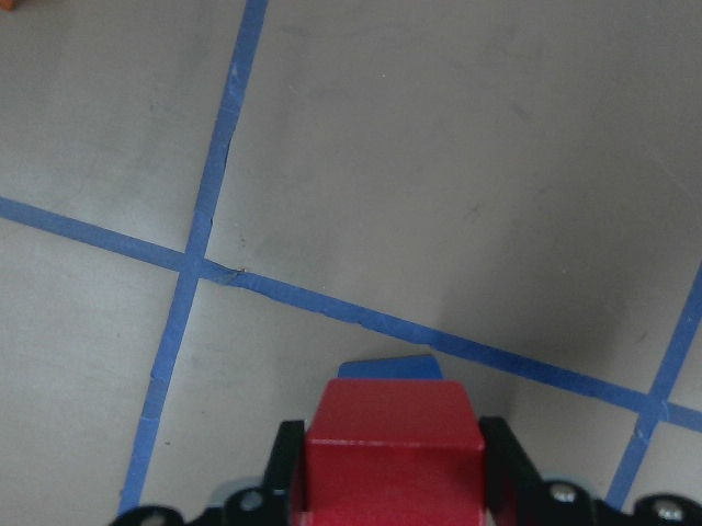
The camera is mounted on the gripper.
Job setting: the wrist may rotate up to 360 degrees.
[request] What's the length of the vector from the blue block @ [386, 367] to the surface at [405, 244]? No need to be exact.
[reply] 6 centimetres.
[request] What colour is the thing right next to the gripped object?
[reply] Blue
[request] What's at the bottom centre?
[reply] A red block
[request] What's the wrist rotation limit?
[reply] 360 degrees
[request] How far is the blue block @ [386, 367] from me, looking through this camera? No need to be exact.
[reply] 24 centimetres.
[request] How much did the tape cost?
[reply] Can't tell from the photo
